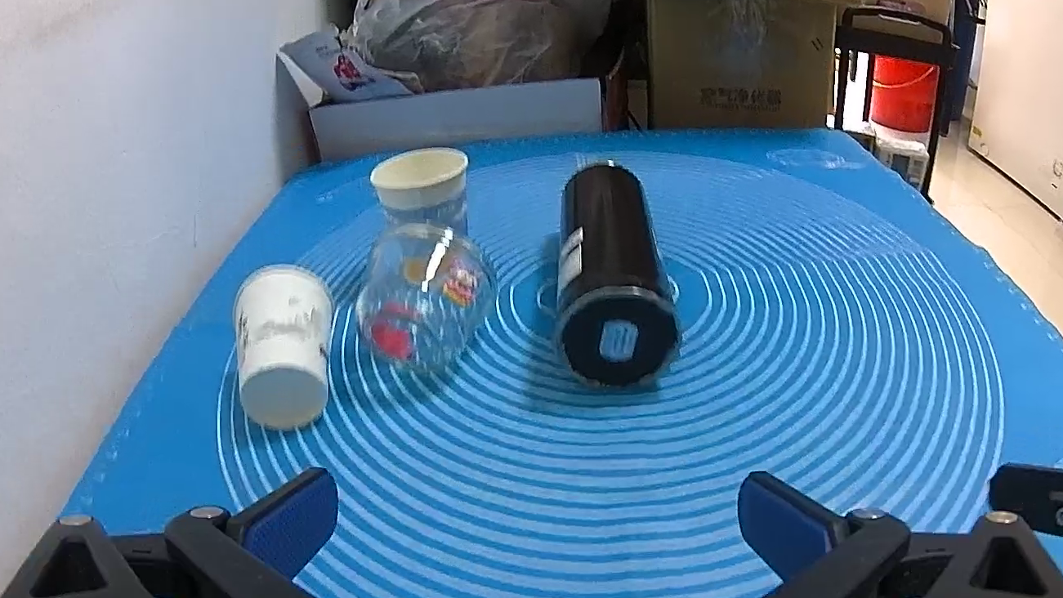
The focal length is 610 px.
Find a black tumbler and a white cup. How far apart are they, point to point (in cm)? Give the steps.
Black tumbler: at (614, 271), depth ≈ 32.6 cm
White cup: at (283, 345), depth ≈ 31.6 cm
Difference across the image ≈ 18.6 cm
Depth difference = 32.6 - 31.6 = 1.0 cm
Distance = √(difference across the image² + depth difference²) = √(18.6² + 1.0²) = 18.6 cm
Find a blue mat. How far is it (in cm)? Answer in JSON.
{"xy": [785, 369], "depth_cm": 34.5}
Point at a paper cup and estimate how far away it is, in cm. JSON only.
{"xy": [422, 189], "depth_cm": 40.0}
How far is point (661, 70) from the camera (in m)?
0.72
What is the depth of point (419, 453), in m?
0.32
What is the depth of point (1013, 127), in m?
1.59
